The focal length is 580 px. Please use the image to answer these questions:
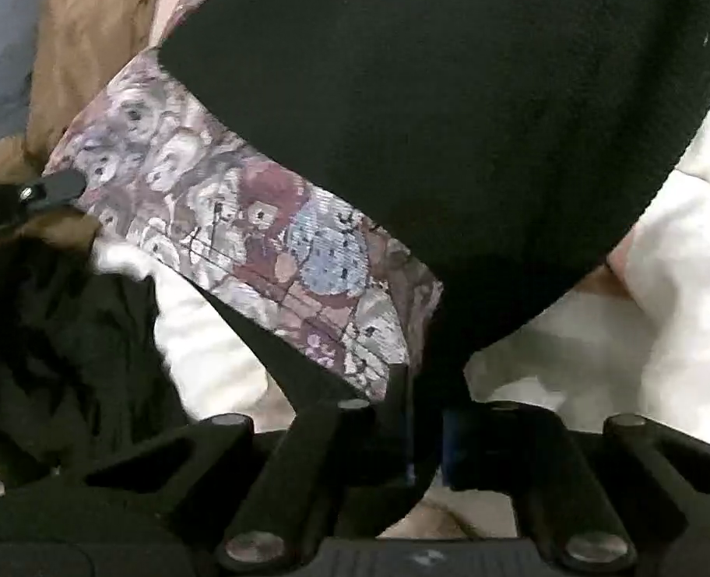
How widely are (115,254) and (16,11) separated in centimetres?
36.7

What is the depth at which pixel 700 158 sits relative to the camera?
0.136 meters

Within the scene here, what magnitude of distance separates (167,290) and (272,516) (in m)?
0.335

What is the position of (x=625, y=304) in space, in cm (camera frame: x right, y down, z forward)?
(7.8, 0.6, 15.6)

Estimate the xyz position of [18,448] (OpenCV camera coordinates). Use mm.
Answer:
(-253, 121, 367)

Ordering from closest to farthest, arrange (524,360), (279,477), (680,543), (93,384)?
(680,543) < (279,477) < (524,360) < (93,384)

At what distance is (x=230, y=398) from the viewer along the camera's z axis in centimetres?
32.5

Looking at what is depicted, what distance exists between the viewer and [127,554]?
0.056 metres

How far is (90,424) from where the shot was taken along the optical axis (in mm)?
352

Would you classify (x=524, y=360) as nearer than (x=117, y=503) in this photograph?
No

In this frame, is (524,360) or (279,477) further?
(524,360)

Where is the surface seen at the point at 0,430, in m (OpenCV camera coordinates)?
(-0.264, 0.108, 0.360)

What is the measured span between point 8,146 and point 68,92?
0.150 metres

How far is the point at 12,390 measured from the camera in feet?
1.159

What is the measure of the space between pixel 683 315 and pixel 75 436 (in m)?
0.362

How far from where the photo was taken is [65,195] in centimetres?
32.8

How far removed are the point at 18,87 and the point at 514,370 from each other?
2.149 feet

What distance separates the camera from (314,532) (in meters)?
0.065

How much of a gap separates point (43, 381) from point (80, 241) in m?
0.130

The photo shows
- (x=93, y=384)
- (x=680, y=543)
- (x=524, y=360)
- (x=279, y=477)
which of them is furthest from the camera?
(x=93, y=384)

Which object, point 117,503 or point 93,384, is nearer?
point 117,503

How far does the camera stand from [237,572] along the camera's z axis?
0.184ft

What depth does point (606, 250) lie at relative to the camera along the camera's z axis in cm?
15.7
